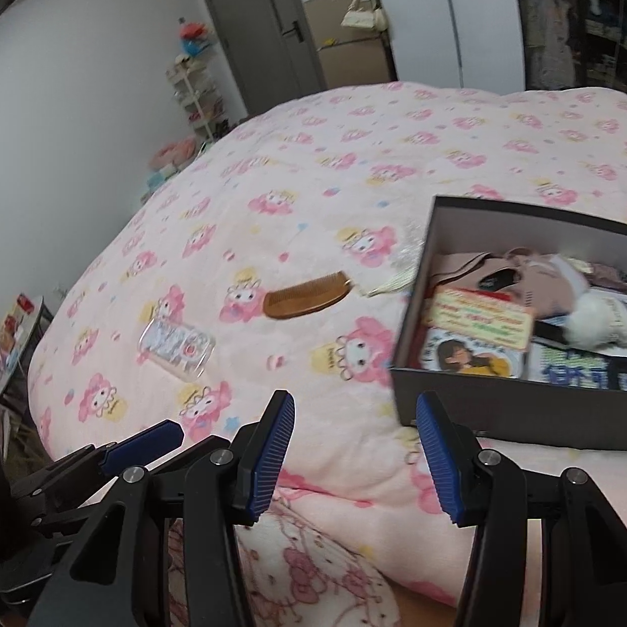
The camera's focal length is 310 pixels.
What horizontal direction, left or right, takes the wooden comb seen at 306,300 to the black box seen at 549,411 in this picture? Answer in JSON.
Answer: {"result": "right"}
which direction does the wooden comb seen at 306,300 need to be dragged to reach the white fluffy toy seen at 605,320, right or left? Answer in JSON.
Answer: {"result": "right"}
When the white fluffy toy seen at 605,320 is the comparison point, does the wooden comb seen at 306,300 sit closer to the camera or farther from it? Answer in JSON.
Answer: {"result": "farther"}
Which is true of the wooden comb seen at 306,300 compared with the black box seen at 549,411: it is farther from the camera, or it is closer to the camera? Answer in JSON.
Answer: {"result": "farther"}
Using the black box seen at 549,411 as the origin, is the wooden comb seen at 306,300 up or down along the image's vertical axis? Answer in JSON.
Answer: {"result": "up"}
